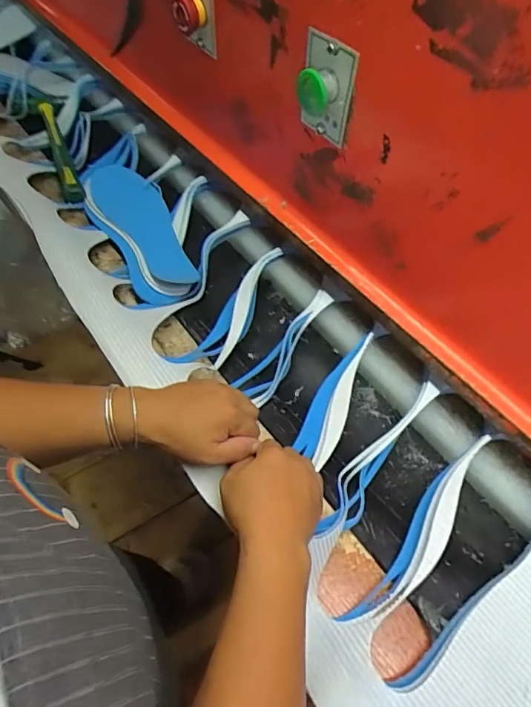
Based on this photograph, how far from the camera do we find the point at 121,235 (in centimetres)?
64.4

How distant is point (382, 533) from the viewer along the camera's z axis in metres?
0.48

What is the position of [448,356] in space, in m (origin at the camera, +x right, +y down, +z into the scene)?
(0.195, 0.003, 0.492)

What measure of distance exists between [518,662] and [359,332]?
14.73 inches

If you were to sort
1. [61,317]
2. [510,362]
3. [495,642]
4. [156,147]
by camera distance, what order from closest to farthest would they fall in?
[495,642]
[510,362]
[156,147]
[61,317]

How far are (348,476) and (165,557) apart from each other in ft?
2.98

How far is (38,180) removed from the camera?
66.4cm

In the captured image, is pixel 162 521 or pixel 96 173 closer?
pixel 96 173

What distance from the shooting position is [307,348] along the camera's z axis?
61.2 cm

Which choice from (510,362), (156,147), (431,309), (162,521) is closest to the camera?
(510,362)

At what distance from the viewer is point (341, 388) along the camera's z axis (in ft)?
1.76

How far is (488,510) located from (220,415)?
12.73 inches

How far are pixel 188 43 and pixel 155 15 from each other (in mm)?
58

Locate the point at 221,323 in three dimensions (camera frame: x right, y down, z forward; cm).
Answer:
(-5.6, -3.8, 58.5)

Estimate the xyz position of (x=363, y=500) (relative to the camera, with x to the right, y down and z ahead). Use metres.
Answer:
(0.106, 0.159, 0.497)

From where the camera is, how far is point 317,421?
52.5cm

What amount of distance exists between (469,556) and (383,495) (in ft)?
0.34

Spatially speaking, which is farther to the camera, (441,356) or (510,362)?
(510,362)

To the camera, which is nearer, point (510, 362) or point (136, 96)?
point (510, 362)

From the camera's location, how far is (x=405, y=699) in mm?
379

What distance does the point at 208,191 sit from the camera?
682mm

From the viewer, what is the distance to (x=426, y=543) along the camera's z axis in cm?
44.3

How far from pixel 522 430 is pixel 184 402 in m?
0.33
